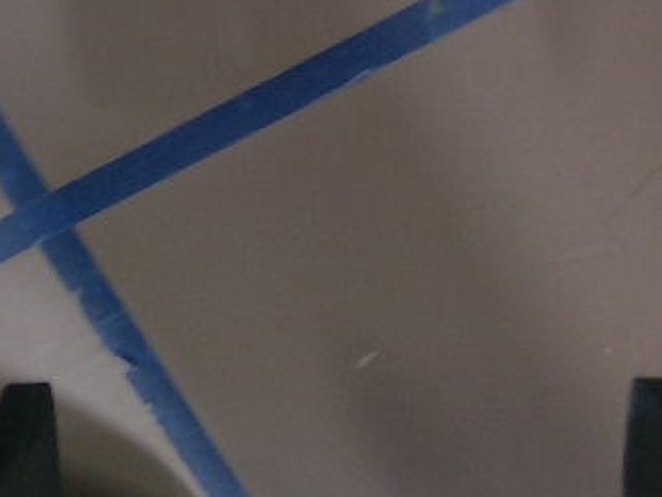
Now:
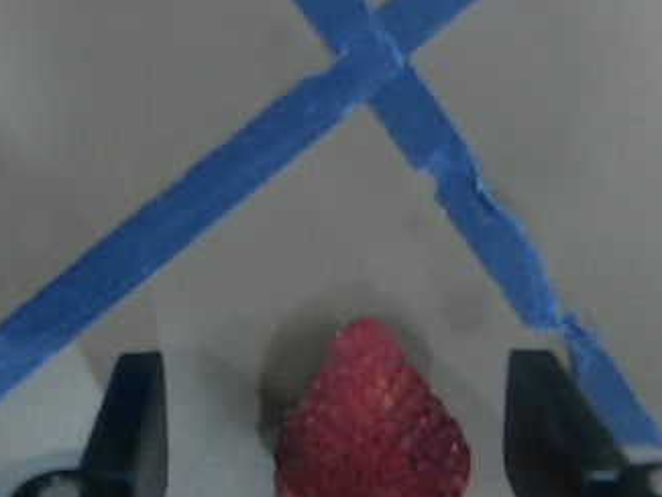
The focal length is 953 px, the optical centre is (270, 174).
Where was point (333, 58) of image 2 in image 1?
out of view
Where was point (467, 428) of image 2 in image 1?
out of view
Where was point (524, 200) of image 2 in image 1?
out of view
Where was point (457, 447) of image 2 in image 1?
out of view
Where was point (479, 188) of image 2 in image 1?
out of view
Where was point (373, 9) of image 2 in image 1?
out of view
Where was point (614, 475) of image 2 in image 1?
on the gripper
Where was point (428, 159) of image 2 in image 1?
out of view
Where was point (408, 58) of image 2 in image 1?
out of view
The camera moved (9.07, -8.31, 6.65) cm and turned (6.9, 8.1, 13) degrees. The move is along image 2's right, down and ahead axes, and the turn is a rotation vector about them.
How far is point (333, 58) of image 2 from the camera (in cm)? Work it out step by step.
Same point in image 1: out of view, so can't triangulate
Depth: about 15.1 cm
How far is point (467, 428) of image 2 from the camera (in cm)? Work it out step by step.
Same point in image 1: out of view, so can't triangulate
Depth: about 17.6 cm
